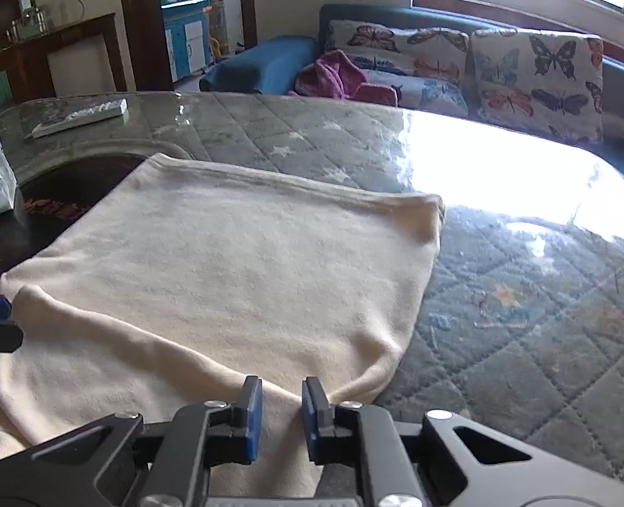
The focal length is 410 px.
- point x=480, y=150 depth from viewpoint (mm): 432
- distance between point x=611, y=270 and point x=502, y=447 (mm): 301
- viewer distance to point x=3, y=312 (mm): 177
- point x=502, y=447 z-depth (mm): 70
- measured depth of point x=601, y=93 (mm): 1316
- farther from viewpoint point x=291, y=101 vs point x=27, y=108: point x=27, y=108
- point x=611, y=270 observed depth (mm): 276
